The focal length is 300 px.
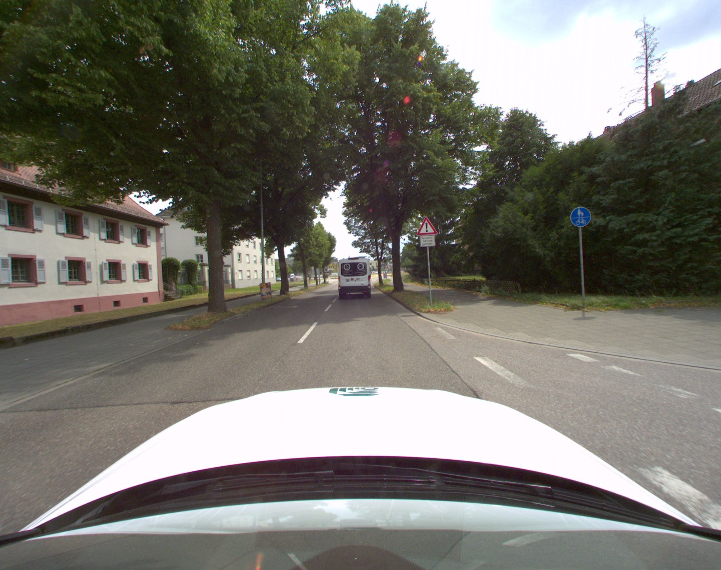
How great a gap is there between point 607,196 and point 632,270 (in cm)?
279

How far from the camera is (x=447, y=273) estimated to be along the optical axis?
47253 mm

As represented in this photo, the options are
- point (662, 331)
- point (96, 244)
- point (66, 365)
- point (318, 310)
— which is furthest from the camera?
point (96, 244)

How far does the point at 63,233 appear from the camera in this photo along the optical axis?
17.9m

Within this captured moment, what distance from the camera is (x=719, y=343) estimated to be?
18.2ft

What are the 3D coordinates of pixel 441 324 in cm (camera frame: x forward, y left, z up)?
(888, -231, -112)

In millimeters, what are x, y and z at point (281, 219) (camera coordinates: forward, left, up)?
(21697, 5851, 4719)

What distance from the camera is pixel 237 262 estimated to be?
45.9 m

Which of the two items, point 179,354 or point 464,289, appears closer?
point 179,354

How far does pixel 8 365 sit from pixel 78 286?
17408 mm

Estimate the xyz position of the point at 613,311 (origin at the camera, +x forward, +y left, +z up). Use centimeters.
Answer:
(862, -694, -71)

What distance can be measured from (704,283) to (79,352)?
688 inches

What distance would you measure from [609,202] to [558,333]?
6.79 m

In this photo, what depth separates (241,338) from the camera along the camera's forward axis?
25.7 feet

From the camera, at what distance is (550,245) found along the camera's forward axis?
1207 centimetres

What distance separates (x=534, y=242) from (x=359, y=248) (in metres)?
23.8

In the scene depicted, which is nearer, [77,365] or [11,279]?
[77,365]

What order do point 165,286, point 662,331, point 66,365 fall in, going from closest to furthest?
point 66,365 < point 662,331 < point 165,286

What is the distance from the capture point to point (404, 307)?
13.5 meters

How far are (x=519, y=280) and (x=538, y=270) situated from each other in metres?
1.01

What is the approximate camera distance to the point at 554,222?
44.3 ft

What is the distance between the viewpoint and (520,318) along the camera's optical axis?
881 centimetres
